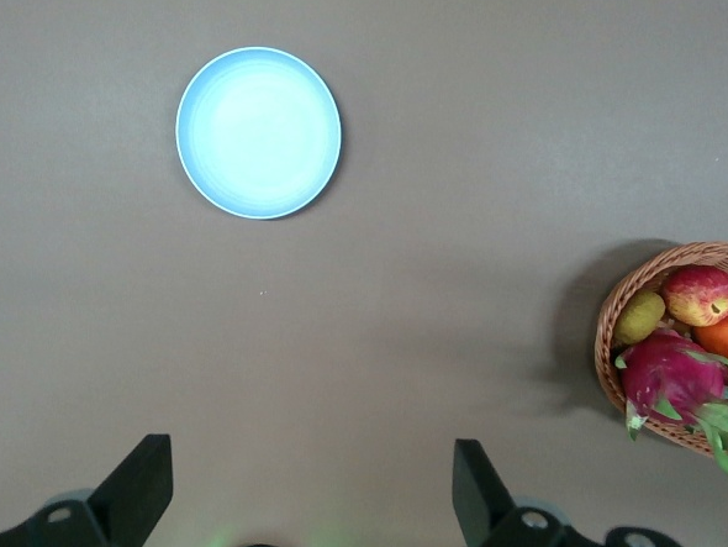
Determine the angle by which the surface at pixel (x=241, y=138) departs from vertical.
88°.

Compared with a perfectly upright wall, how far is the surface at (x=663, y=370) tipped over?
23°.

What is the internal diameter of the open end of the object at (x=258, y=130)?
18.4 centimetres.

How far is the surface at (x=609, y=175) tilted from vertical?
90°.

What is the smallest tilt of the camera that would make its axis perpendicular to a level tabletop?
11°.

